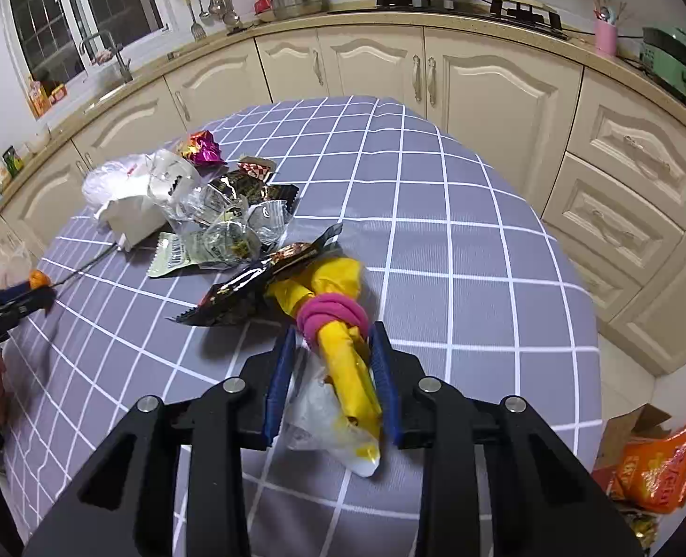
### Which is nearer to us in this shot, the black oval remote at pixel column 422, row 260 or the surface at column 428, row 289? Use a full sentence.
There isn't a black oval remote in this view.

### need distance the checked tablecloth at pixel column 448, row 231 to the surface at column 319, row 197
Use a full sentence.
The segment joining the checked tablecloth at pixel column 448, row 231 and the surface at column 319, row 197 has a length of 8.9 centimetres.

